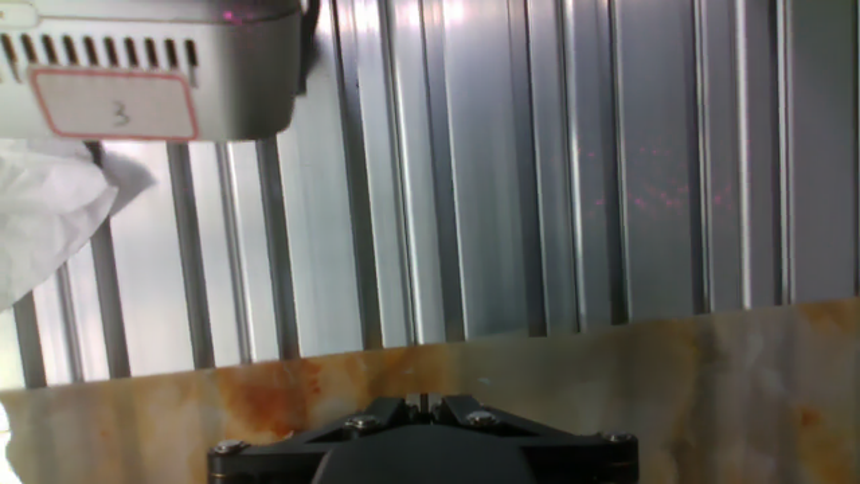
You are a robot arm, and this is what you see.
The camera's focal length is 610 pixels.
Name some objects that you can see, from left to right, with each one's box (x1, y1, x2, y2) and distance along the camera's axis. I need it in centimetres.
white plastic bag: [0, 140, 117, 311]; 27.4 cm
grey plastic device: [0, 0, 302, 141]; 9.5 cm

